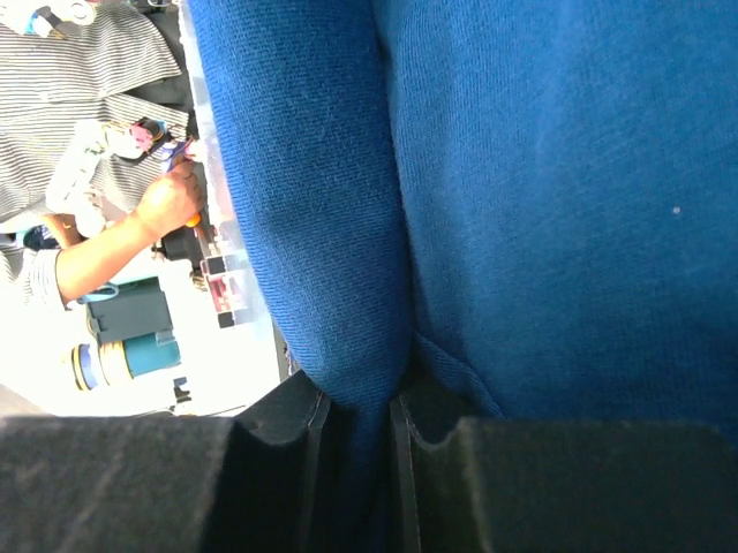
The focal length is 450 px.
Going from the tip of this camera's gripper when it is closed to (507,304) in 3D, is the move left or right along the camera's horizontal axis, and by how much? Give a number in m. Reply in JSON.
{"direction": "right", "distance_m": 0.026}

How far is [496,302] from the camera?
8.2cm

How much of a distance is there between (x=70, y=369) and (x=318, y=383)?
94.98 inches

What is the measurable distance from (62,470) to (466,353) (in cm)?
7.4

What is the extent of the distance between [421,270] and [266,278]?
0.105 feet

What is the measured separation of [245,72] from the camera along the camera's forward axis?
78 mm

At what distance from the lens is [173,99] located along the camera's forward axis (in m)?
0.837

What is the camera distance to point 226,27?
3.03 inches

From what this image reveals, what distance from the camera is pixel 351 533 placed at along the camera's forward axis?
10.2cm

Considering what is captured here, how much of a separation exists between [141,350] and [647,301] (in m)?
2.497

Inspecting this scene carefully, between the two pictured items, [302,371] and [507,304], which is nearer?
[507,304]

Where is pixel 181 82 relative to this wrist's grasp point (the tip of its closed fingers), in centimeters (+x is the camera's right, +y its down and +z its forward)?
(-35.2, -39.4, 69.5)

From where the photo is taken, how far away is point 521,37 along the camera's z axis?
6.8 cm

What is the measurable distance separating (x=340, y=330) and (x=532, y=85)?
5.4 centimetres

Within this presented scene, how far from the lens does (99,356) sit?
2164mm

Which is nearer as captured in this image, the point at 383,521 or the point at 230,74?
the point at 230,74

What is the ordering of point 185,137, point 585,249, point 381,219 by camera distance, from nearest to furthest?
point 585,249
point 381,219
point 185,137

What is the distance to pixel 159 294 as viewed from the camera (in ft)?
7.470

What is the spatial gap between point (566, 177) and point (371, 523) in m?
0.087

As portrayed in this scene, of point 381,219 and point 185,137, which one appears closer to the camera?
point 381,219

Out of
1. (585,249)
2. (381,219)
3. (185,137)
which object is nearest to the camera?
(585,249)

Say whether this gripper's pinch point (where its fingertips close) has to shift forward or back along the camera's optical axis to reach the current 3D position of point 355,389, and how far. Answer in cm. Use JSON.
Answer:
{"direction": "back", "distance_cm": 5.6}

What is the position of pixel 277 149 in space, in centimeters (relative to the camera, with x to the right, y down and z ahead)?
(-1.6, -2.3, 8.0)

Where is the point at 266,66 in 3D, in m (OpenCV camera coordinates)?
(-0.018, -0.037, 0.077)

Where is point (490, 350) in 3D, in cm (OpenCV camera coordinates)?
(2.3, 1.3, 8.6)

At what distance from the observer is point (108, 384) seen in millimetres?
2129

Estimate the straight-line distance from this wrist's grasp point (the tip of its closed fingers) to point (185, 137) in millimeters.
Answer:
832
